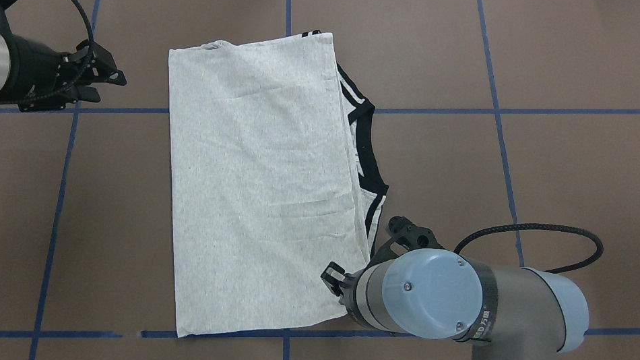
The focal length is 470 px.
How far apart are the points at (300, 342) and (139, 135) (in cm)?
47.2
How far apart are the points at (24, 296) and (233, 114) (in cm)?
46.4
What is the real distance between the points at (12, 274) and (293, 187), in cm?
49.3
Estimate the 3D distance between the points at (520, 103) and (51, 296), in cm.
90.5
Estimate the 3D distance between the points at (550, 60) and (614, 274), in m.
0.42
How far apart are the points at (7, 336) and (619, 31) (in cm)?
127.8
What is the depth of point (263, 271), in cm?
77.9
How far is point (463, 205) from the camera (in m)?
0.83
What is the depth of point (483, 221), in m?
0.83
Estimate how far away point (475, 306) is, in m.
0.40
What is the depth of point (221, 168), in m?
0.85
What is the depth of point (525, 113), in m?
0.90
